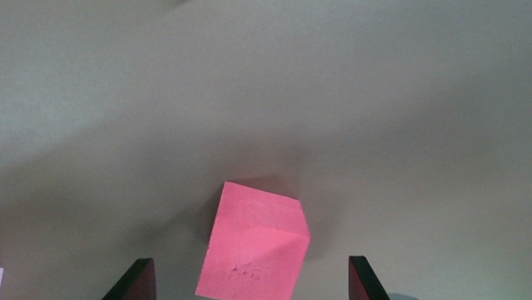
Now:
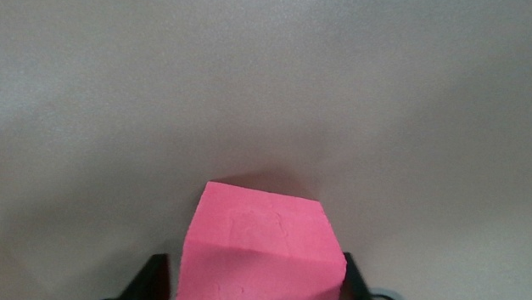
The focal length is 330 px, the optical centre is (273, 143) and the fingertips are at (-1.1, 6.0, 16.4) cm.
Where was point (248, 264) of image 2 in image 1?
[251, 233]
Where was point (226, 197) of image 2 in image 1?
[239, 192]
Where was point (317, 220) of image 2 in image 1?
[296, 211]
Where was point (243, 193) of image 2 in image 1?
[249, 191]
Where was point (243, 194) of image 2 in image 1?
[249, 191]
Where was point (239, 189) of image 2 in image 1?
[247, 188]
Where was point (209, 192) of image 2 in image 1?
[227, 188]
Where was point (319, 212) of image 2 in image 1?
[298, 206]
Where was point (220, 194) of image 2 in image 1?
[234, 190]
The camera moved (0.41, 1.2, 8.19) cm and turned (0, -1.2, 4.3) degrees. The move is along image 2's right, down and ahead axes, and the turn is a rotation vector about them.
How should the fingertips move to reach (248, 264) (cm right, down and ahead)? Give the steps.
Same point in image 1: (251, 233)
Lens distortion: small
With the camera's turn undone = (251, 233) rotated by (0, 1.2, -4.3) degrees = (265, 234)
Shift in y = 234 − 264 = -30 px
Pixels from centre = 234 − 143 = 91 px
Depth = (focal length × move down − pixels from centre × move ahead) / shift = (330 × 1.2 − 91 × 8.19) / (-30) = (396 − 745.29) / (-30) = -349.29 / (-30) = 11.6 cm
Right of the camera = (x − centre x) × depth / focal length = (248 − 273) × 11.6 / 330 = -0.9 cm
Down from the camera = (y − centre y) × depth / focal length = (264 − 143) × 11.6 / 330 = 4.3 cm
Offset = (right, down, depth) − fingertips = (-0.9, 4.3, 11.6) − (-1.1, 6.0, 16.4) = (0.2, -1.7, -4.8) cm
Between the fingers? no
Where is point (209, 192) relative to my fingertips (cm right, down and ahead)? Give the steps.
Same point in image 1: (227, 188)
Lens distortion: small
With the camera's turn undone = (227, 188) rotated by (0, 1.2, -4.3) degrees = (238, 191)
Shift in x = 238 − 209 = 29 px
Pixels from centre = 238 − 273 = -35 px
Depth = (focal length × move right − pixels from centre × move ahead) / shift = (330 × 0.41 − (-35) × 8.19) / 29 = (135.3 − (-286.65)) / 29 = 421.95 / 29 = 14.5 cm
Right of the camera = (x − centre x) × depth / focal length = (209 − 273) × 14.5 / 330 = -2.8 cm
Down from the camera = (y − centre y) × depth / focal length = (192 − 143) × 14.5 / 330 = 2.2 cm
Offset = (right, down, depth) − fingertips = (-2.8, 2.2, 14.5) − (-1.1, 6.0, 16.4) = (-1.7, -3.8, -1.9) cm
Between the fingers? no
